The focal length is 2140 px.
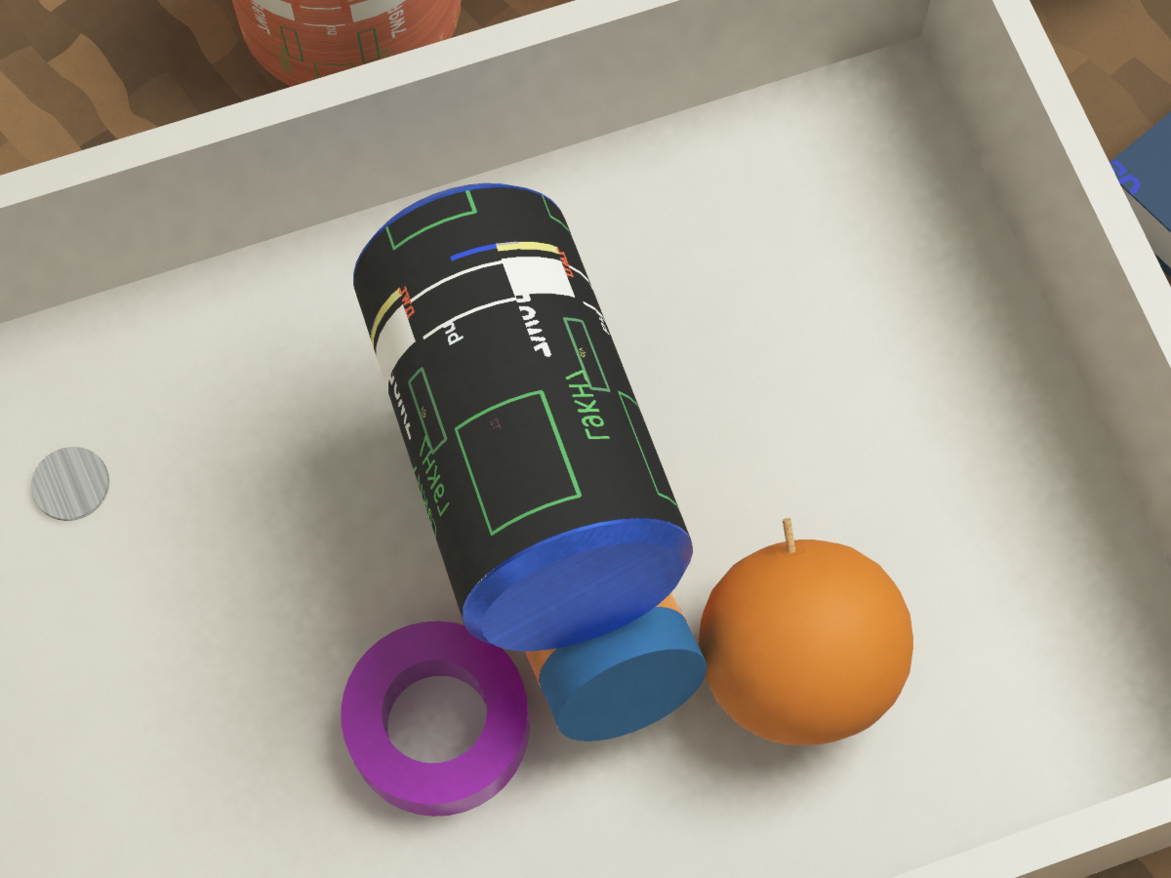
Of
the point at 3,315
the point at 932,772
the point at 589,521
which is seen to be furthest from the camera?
the point at 3,315

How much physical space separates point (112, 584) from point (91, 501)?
0.03 metres

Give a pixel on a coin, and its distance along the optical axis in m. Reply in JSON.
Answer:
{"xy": [70, 483], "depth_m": 0.695}

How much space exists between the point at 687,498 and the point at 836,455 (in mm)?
51

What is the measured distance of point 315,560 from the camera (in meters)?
0.69

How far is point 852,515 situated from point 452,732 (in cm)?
14.6

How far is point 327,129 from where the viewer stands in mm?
676

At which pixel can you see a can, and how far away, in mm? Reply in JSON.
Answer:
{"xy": [518, 419], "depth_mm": 571}

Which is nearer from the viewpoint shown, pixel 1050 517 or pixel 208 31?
pixel 1050 517

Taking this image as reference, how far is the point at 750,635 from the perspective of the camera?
2.026 feet

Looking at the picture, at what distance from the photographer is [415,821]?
0.66m

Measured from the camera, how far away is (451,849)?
65.4cm

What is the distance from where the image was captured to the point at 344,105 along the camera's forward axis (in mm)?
667

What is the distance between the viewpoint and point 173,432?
27.69 inches

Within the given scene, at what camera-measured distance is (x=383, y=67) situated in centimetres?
66.9

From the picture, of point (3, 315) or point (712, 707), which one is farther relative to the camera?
point (3, 315)

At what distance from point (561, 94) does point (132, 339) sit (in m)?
0.17

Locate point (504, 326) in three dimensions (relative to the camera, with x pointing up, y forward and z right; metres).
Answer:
(0.031, 0.585, -0.022)

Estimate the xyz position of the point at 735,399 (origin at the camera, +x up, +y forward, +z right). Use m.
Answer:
(0.013, 0.706, 0.049)
